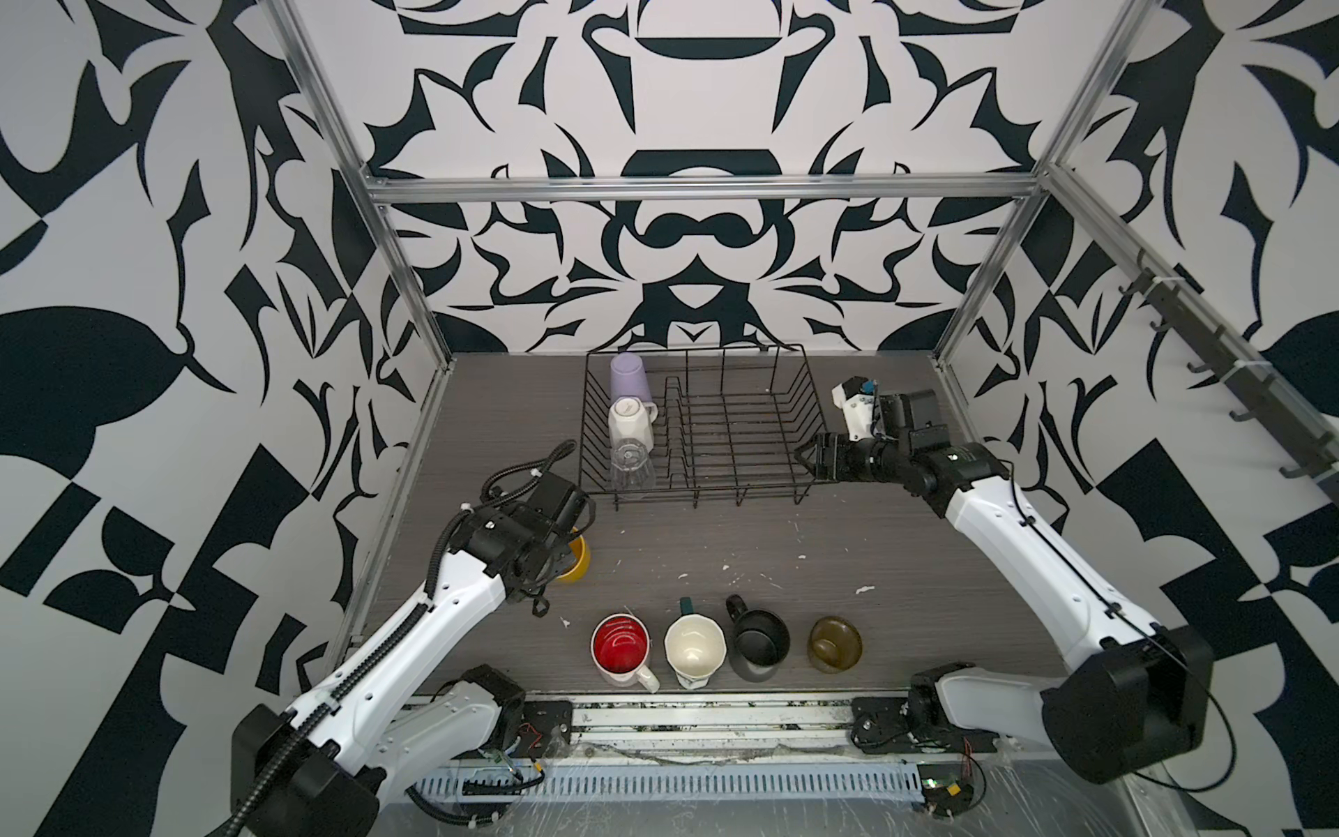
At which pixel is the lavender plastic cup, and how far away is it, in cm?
(628, 371), 99.6 cm
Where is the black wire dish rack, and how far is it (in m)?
(731, 423), 1.080 m
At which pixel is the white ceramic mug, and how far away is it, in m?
(628, 416), 0.951 m
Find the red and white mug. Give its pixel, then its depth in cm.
(619, 642), 81.4 cm
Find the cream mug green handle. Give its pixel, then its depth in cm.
(696, 646), 81.0 cm
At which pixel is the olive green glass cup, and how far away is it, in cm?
(835, 642), 82.2 cm
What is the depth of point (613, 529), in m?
0.96
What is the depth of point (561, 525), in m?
0.62
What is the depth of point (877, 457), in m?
0.68
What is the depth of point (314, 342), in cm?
84.7
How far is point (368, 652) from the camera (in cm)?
44.1
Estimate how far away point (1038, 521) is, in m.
0.51
